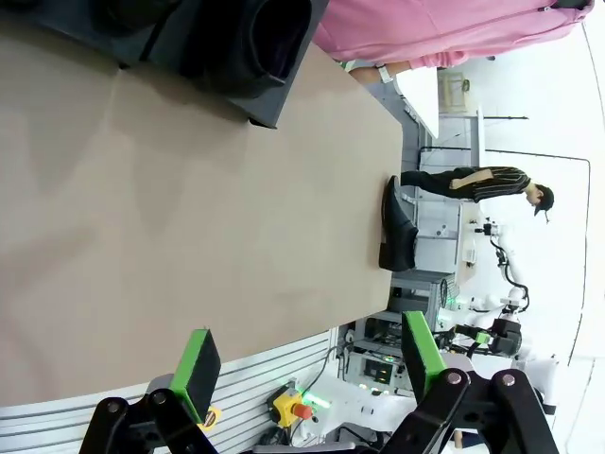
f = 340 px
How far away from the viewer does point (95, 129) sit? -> 31.1 cm
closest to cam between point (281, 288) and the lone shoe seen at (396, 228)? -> point (281, 288)
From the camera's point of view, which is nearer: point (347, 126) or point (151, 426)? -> point (151, 426)
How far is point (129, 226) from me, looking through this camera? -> 36.1 cm
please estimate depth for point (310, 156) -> 64.5 cm
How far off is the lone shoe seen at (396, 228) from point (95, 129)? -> 79.1 cm
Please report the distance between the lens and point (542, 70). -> 330.9 cm
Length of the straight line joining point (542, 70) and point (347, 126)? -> 434.4 cm
